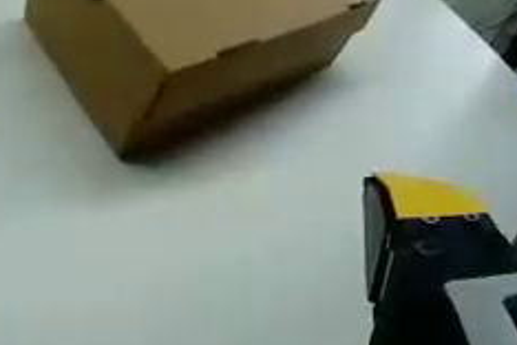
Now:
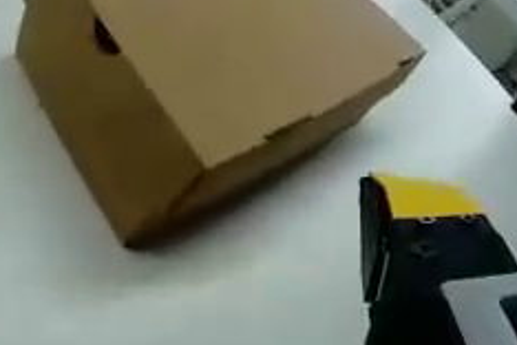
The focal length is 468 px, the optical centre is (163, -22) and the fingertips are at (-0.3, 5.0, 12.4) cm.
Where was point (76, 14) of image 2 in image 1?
out of view
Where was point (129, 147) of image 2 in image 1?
[116, 71]
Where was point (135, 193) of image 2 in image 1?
[124, 108]
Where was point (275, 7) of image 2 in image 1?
out of view
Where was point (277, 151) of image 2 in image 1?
[242, 74]
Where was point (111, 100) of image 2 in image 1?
[101, 38]
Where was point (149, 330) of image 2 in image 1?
[143, 227]
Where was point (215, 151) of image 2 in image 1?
[178, 60]
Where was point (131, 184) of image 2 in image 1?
[120, 102]
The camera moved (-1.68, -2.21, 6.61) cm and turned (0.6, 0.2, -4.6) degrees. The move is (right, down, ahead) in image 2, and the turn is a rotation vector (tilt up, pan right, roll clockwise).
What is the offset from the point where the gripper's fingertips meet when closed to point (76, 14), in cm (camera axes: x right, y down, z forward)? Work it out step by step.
Match in image 1: out of view, so can't triangulate
Depth ≈ 24.0 cm
Right of the camera = (x - centre x) × depth / focal length = (76 - 163) × 24.0 / 468 = -4.5 cm
Down from the camera = (y - centre y) × depth / focal length = (14 - (-22)) × 24.0 / 468 = 1.8 cm
From the fingertips = (right, down, depth) - fingertips = (-4.5, 1.8, 24.0) - (-0.3, 5.0, 12.4) = (-4.2, -3.2, 11.6) cm
Is that point where the fingertips would close? no
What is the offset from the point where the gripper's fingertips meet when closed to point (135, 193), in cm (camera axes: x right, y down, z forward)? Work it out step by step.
Match in image 1: (124, 108)
Lens distortion: too large to triangulate
Depth ≈ 20.6 cm
Right of the camera ≈ -1.3 cm
Down from the camera ≈ 10.2 cm
From the fingertips = (right, down, depth) - fingertips = (-1.3, 10.2, 20.6) - (-0.3, 5.0, 12.4) = (-1.0, 5.2, 8.2) cm
Is that point where the fingertips would close? no
